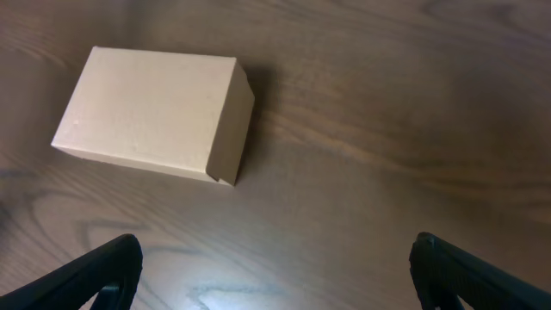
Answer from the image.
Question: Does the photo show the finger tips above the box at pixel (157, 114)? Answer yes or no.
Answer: No

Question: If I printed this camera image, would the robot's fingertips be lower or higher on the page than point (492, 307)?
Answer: Higher

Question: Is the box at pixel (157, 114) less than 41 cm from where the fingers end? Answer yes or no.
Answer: Yes

